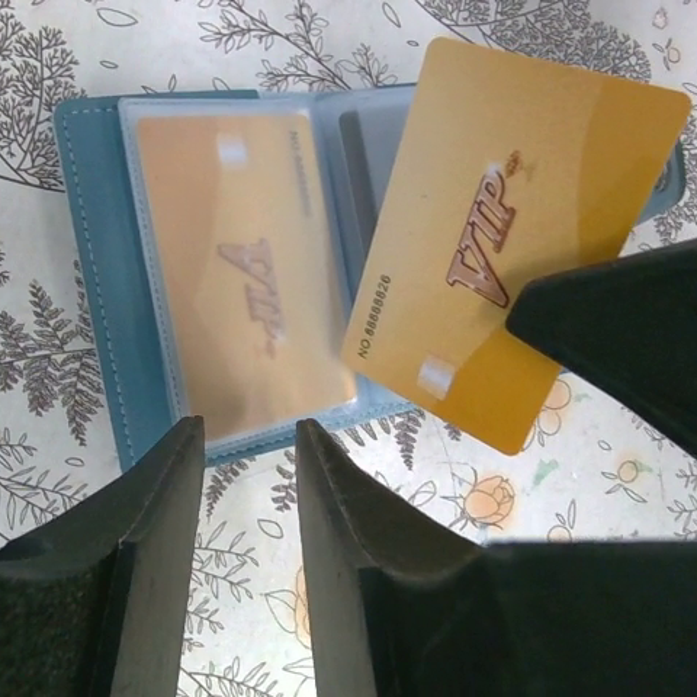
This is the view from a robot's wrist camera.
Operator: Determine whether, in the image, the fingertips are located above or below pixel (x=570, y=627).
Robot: above
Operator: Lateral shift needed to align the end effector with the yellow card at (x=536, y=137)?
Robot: right 5.9 cm
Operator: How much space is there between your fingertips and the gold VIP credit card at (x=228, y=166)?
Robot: roughly 7.6 cm
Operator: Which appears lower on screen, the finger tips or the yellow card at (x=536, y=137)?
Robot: the finger tips
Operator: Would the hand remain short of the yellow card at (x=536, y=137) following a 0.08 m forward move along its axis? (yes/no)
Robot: no
